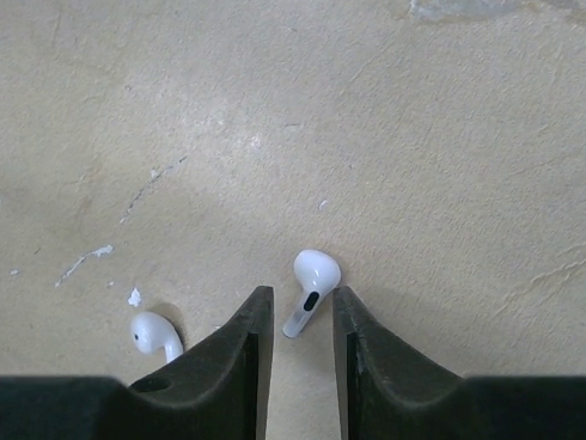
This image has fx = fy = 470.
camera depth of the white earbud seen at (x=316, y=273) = 0.160m
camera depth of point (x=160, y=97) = 0.174m
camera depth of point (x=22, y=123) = 0.186m
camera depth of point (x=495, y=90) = 0.151m
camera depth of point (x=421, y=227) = 0.158m
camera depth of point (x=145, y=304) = 0.181m
